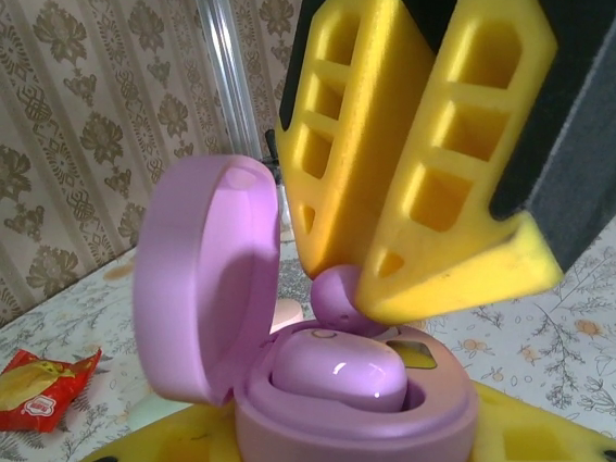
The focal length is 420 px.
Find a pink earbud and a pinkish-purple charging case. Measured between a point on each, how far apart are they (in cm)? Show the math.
Pink earbud: at (359, 371), depth ~ 6.1 cm
Pinkish-purple charging case: at (317, 454), depth ~ 5.2 cm
Difference across the image ~ 1.0 cm
Depth difference = 6.1 - 5.2 = 0.9 cm
Distance = sqrt(difference across the image**2 + depth difference**2) = sqrt(1.0**2 + 0.9**2) = 1.3 cm
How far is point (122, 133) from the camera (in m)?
0.63
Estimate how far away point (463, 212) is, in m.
0.07
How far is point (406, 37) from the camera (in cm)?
8.6
